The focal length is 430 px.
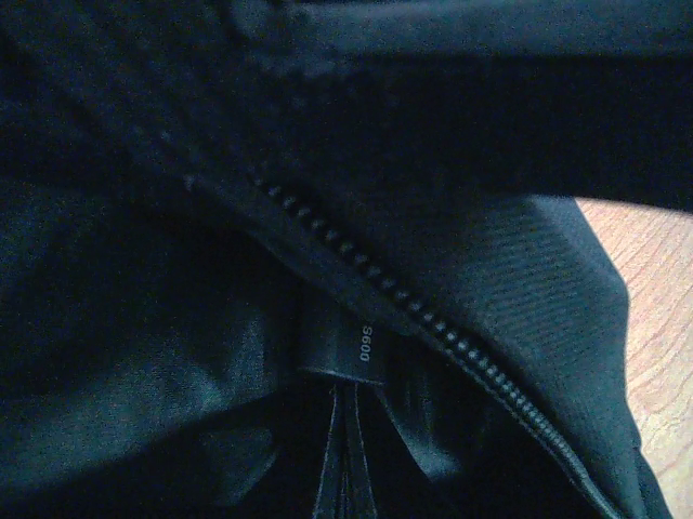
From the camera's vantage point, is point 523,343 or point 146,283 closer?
point 523,343

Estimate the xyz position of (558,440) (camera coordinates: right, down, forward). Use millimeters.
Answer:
(41, 34, 79)

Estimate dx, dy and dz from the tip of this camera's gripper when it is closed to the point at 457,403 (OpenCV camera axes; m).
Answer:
(0.031, 0.005, 0.021)

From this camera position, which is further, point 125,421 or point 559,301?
point 125,421

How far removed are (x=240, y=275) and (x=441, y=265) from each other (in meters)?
0.070

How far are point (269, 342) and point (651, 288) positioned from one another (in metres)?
0.266

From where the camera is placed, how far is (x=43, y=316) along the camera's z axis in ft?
0.343

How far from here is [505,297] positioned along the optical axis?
72 mm

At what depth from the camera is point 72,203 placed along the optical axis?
112 mm

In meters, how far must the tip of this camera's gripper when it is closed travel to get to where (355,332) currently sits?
0.018

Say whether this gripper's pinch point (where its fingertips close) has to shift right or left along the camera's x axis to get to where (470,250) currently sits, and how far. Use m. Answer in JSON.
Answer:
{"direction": "right", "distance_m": 0.020}

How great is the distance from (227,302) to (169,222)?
0.096 ft

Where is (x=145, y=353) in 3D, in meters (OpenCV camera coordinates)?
(-0.054, 0.025, 0.116)

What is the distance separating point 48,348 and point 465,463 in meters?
0.113

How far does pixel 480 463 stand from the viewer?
0.384 feet

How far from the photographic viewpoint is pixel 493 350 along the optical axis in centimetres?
7.0

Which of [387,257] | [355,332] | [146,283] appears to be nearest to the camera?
[387,257]

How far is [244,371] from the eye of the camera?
4.56 inches

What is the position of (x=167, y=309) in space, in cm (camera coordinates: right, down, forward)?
(-5.0, 1.4, 12.0)

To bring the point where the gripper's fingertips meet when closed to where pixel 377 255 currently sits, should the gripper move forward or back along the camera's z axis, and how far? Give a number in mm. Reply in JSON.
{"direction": "back", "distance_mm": 30}

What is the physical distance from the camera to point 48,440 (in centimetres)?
10.1

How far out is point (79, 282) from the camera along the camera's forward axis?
4.39 inches

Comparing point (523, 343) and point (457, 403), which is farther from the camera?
point (457, 403)

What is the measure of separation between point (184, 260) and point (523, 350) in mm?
94

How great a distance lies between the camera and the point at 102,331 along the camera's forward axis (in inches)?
4.43

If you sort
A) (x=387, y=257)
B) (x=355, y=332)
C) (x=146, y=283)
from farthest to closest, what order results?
(x=146, y=283) > (x=355, y=332) > (x=387, y=257)
